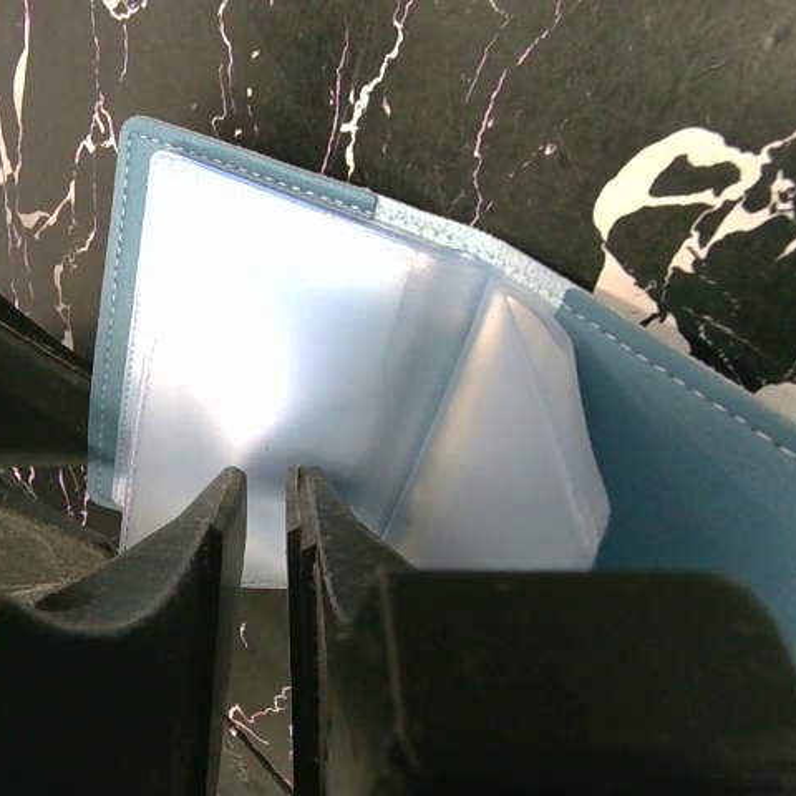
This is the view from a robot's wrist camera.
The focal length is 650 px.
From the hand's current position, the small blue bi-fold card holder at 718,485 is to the right.
